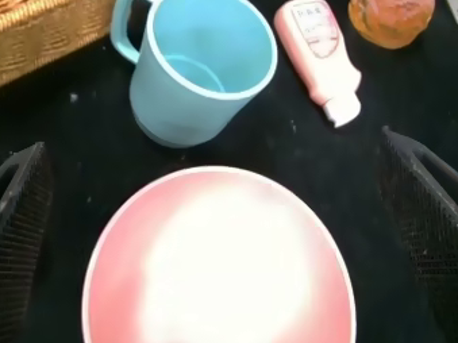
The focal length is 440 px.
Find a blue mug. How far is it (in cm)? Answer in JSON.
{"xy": [204, 60], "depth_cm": 32.2}
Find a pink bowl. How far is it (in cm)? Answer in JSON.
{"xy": [219, 311], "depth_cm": 28.6}
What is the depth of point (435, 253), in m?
0.093
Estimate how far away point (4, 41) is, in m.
0.266
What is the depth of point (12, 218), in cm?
9.3
